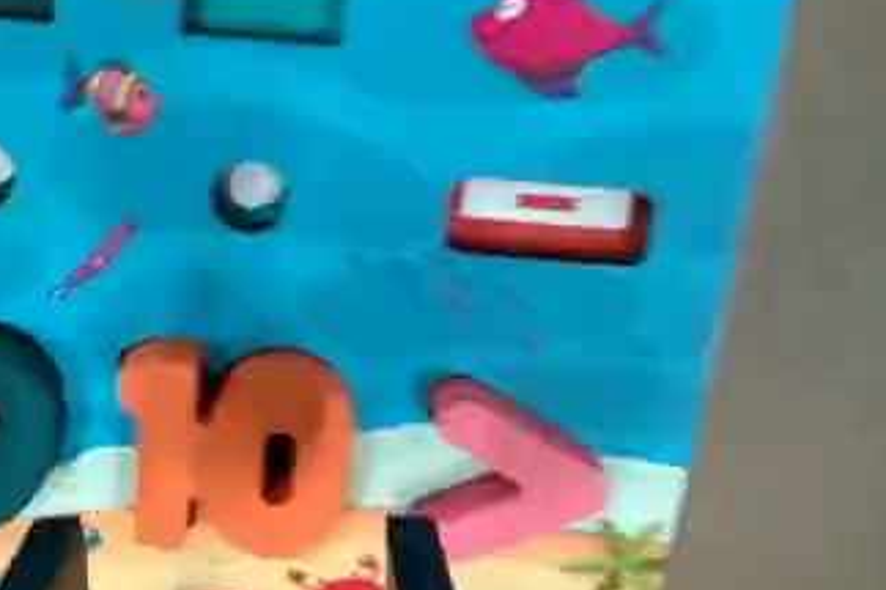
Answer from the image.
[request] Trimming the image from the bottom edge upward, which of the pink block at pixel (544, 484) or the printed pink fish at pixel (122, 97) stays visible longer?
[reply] The printed pink fish.
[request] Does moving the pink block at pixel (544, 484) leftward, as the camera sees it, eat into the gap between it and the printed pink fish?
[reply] Yes.
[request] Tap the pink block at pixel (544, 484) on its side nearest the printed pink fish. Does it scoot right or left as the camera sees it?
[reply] Right.
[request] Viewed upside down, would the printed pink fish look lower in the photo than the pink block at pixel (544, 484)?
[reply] Yes.
